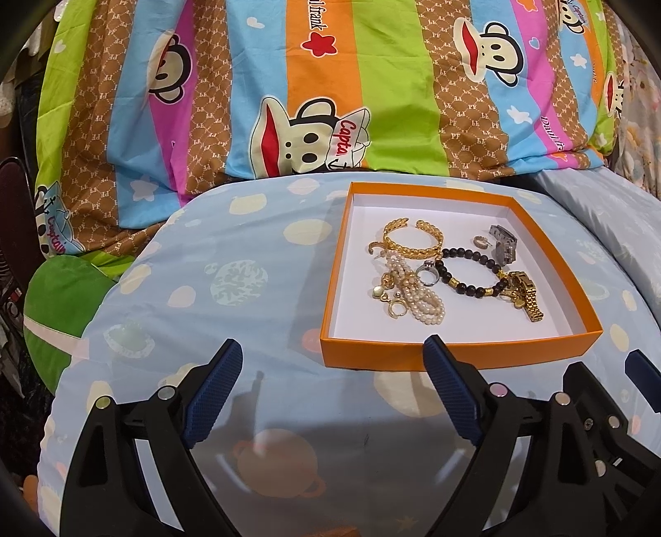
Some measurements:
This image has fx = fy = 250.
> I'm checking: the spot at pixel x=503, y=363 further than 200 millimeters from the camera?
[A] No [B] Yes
[A]
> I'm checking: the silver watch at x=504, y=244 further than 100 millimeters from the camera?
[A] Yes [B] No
[A]
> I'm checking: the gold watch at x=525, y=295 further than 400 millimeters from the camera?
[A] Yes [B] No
[B]
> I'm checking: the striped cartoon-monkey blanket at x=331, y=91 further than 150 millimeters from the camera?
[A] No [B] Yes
[B]
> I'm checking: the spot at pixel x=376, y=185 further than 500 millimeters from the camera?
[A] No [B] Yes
[A]
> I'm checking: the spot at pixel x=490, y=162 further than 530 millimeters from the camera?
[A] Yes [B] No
[B]
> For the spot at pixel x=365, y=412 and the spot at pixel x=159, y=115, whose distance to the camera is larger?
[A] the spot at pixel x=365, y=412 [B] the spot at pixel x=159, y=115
[B]
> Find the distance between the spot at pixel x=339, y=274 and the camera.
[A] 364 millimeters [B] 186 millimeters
[B]
